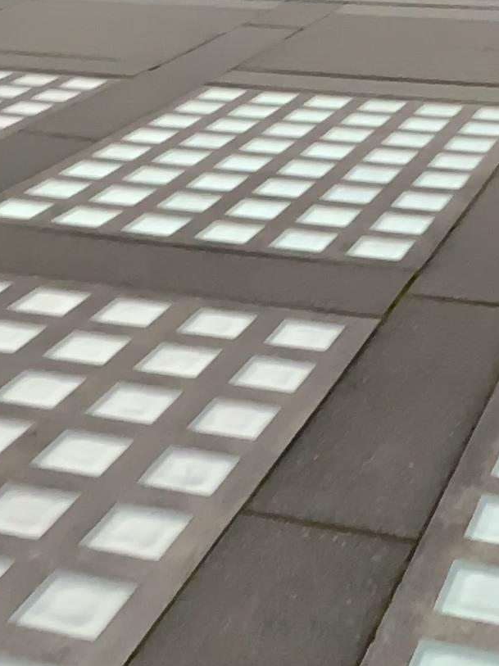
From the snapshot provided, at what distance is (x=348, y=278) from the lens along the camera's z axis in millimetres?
3999

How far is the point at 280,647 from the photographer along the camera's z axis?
2338 millimetres

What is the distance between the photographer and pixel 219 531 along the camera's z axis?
270 cm

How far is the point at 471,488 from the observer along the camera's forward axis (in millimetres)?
2848

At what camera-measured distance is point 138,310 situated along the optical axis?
3.81m

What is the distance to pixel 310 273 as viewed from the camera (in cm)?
405

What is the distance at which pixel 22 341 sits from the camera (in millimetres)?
3640

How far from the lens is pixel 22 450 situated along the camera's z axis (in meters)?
3.05

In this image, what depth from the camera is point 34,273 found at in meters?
4.12
